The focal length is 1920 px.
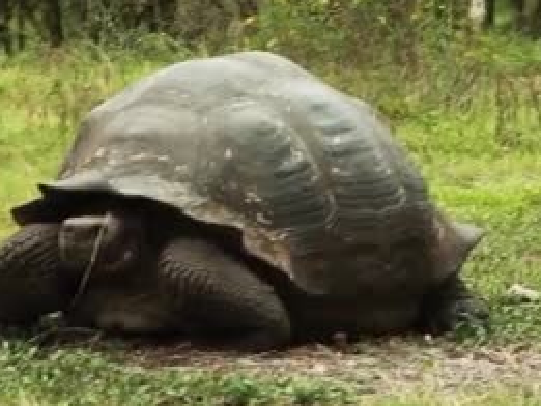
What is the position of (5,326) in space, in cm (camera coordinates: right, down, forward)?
(-79, 37, 579)

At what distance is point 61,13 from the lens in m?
23.7

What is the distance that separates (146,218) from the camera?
577 cm

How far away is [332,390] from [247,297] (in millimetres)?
689

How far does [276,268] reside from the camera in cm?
566

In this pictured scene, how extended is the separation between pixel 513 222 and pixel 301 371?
3496 millimetres

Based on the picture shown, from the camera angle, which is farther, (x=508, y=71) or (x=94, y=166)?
(x=508, y=71)

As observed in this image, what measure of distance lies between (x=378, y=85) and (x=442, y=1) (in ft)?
8.85

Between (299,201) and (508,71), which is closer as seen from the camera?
(299,201)

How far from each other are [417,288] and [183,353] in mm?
826

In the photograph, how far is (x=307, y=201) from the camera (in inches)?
225

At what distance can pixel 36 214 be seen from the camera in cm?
590

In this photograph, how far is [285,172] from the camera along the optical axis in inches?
225

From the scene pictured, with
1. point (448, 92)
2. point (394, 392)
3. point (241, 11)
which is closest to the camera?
point (394, 392)

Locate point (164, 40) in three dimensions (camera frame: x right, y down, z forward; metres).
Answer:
(-0.80, -1.24, 14.63)

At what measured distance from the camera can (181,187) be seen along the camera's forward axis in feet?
18.6

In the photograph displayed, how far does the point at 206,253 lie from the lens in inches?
224

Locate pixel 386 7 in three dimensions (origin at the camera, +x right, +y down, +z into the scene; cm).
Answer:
(83, -141, 1378)

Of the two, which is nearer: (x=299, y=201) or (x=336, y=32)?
(x=299, y=201)

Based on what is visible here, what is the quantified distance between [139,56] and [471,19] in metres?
2.98

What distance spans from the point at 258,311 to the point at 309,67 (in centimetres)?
761

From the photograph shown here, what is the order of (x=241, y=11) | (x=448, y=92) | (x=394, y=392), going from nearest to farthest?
(x=394, y=392), (x=448, y=92), (x=241, y=11)

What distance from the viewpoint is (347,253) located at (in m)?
5.80
